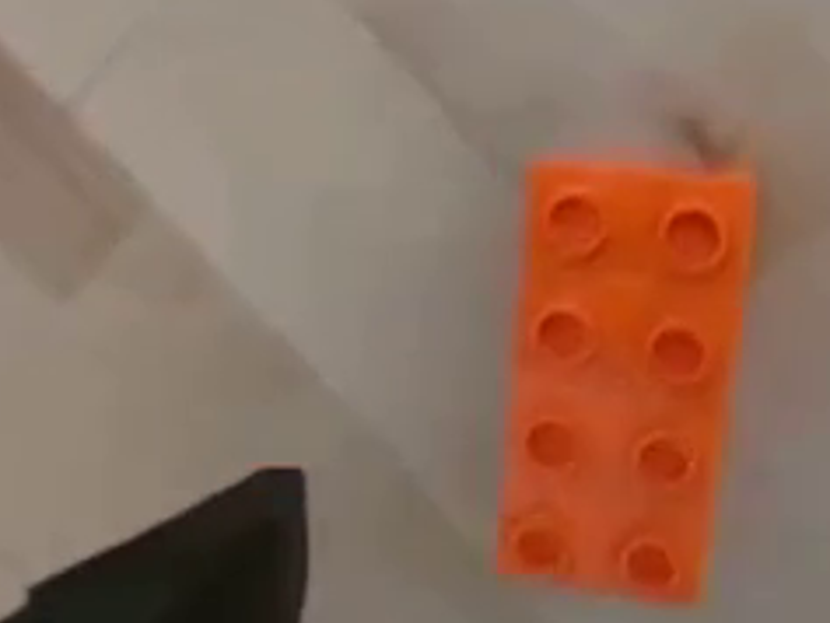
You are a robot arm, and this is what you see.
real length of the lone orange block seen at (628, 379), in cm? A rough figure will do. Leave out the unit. 6
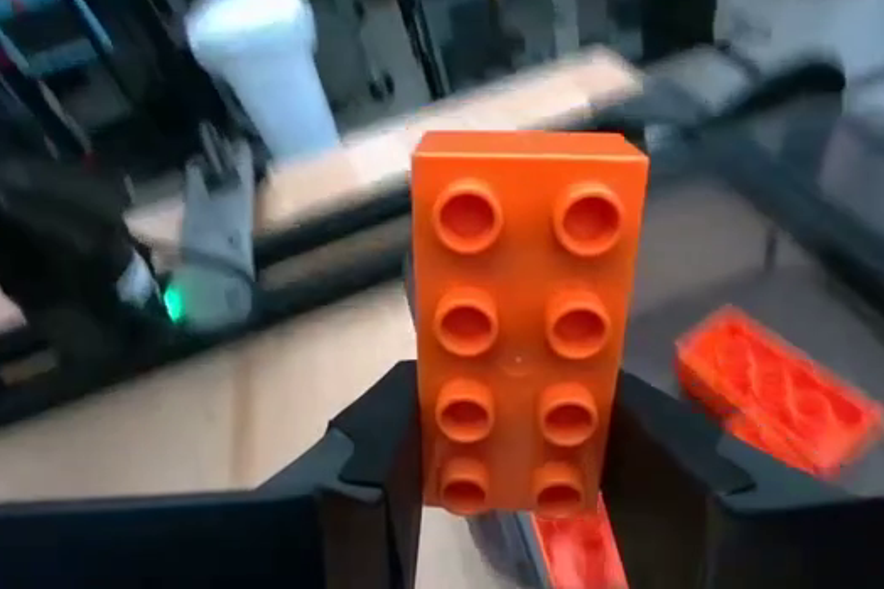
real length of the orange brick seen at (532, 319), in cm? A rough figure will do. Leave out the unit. 6
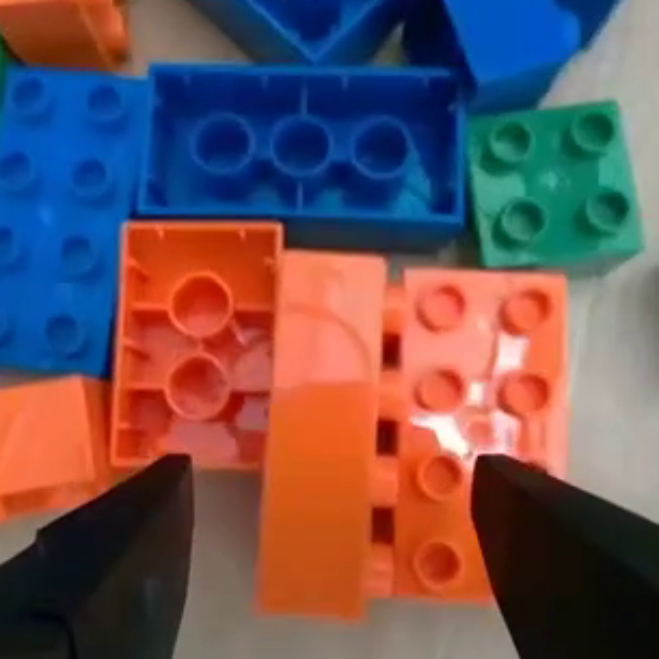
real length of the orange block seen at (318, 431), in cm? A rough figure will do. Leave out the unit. 6
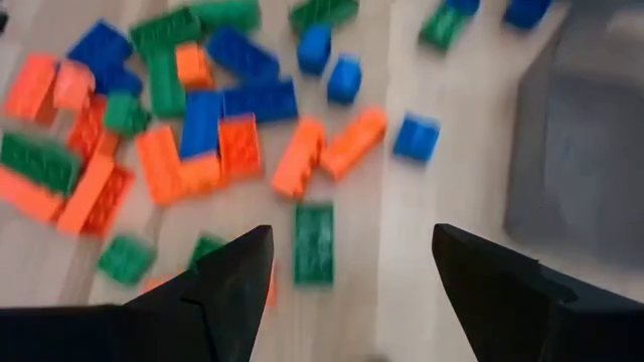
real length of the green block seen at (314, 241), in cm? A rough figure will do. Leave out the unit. 6
